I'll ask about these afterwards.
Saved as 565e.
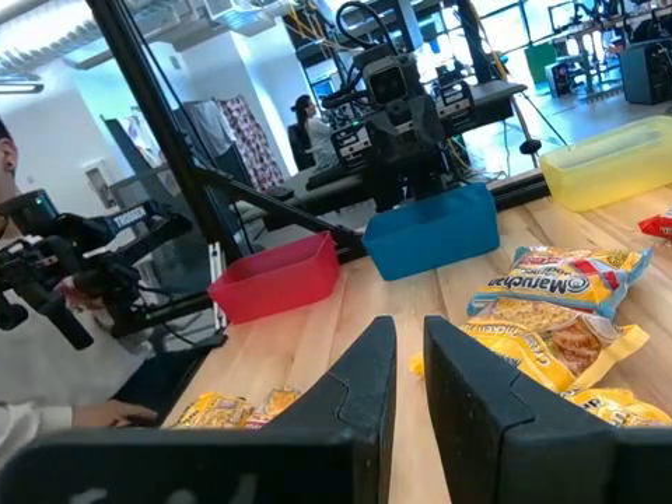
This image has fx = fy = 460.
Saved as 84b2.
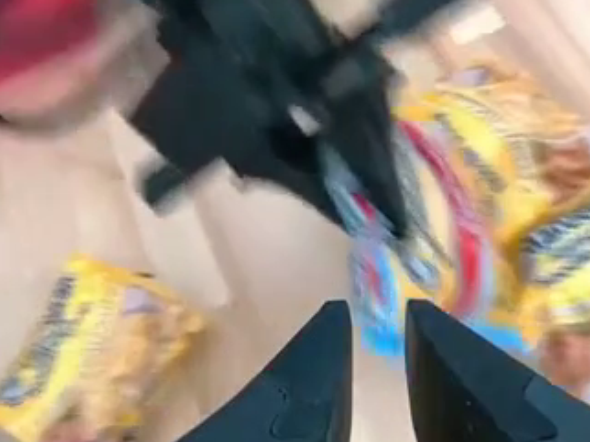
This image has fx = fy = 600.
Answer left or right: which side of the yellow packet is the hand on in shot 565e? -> left
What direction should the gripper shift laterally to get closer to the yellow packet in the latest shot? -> left
